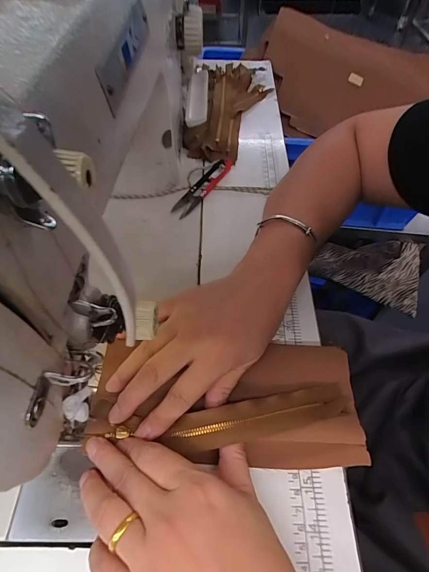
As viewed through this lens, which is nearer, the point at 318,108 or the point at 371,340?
the point at 371,340

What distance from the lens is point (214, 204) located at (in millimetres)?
392

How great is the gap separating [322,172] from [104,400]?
297mm

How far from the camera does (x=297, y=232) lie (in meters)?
0.293

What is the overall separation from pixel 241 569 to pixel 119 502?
75 mm

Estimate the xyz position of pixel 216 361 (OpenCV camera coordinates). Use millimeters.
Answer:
(2, 53, 232)

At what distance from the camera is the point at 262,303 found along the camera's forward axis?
260 mm

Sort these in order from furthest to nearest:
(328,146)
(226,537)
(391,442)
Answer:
(391,442) > (328,146) > (226,537)

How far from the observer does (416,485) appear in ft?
1.211

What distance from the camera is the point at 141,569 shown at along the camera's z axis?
0.551 feet

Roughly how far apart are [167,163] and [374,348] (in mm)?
366

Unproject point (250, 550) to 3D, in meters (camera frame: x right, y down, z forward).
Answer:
(0.019, 0.141, 0.175)

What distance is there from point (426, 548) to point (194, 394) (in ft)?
1.077

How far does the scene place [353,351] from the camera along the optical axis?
0.451 m

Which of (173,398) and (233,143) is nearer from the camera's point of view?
(173,398)

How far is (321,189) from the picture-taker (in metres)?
0.326

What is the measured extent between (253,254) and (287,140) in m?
0.352

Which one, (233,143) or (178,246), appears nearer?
(178,246)

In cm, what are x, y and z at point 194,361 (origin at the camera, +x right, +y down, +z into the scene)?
(-1.4, 5.4, 23.4)

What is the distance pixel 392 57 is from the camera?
595 mm

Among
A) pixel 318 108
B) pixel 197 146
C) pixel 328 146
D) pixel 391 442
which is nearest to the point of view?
pixel 328 146

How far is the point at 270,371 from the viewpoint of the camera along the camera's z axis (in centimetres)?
27.9

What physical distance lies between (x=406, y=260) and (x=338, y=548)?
67.0 cm
